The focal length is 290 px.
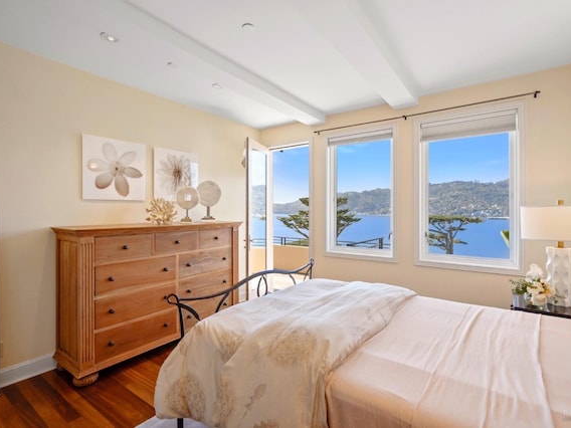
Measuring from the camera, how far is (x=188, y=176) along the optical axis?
3.52 meters

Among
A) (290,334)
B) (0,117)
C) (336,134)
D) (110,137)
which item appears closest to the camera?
(290,334)

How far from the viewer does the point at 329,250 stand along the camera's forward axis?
399 cm

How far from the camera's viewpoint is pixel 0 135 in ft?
6.99

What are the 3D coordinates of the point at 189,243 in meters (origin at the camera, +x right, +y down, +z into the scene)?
(-0.98, 0.30, 2.89)

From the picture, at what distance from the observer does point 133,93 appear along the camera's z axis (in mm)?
2948

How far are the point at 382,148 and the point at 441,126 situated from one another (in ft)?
2.27

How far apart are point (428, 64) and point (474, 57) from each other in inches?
14.0

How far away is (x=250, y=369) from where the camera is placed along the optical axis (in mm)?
1247

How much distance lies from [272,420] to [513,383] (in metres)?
0.91

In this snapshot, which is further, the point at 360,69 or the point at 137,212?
the point at 137,212

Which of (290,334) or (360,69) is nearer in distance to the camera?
(290,334)

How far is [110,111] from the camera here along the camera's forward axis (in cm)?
276

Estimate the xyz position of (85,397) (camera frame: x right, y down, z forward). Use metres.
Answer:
(-1.44, 1.32, 2.04)

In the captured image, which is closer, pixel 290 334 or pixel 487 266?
pixel 290 334

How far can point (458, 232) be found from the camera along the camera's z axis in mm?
3289

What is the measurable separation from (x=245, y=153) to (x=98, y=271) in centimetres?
228

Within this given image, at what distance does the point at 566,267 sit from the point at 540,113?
146cm

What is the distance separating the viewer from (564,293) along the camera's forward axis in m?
2.25

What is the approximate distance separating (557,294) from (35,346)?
4.15m

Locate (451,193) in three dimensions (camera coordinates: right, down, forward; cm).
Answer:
(186, -23, 330)

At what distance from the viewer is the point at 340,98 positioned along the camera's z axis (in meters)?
3.42

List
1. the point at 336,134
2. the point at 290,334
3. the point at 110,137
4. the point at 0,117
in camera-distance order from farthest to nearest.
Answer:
the point at 336,134 → the point at 110,137 → the point at 0,117 → the point at 290,334
